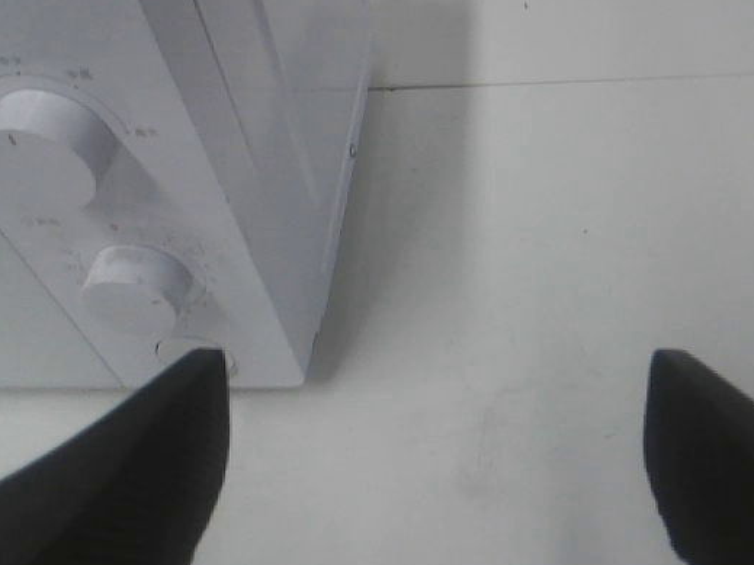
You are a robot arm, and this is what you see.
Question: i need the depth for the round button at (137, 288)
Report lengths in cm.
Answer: It's roughly 27.6 cm from the lens.

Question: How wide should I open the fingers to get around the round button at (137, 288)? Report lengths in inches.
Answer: roughly 1.4 in

